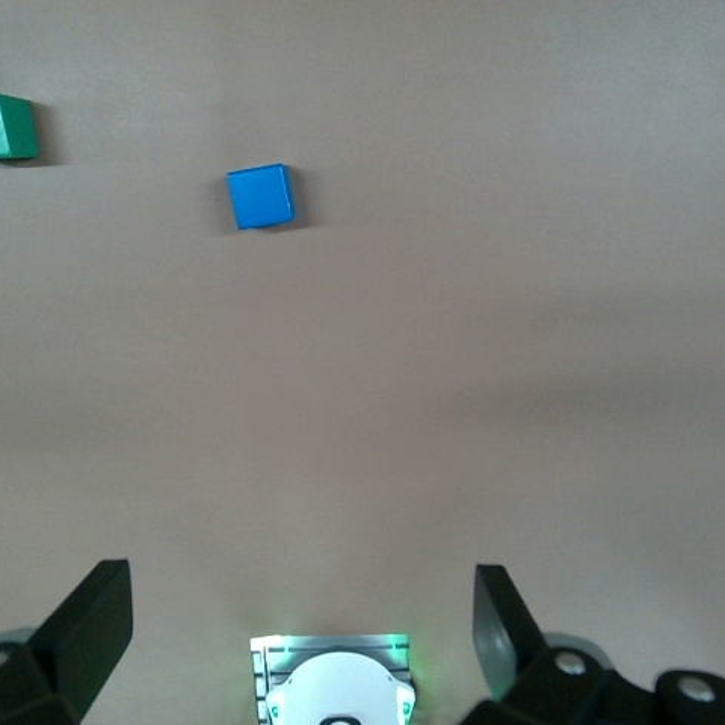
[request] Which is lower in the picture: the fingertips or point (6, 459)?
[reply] the fingertips
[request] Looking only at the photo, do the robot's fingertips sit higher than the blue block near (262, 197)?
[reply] no
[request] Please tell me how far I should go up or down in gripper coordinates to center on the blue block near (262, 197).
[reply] 0.166 m up
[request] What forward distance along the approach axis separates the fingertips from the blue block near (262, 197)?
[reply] 0.377 m
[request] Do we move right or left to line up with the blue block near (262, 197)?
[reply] left
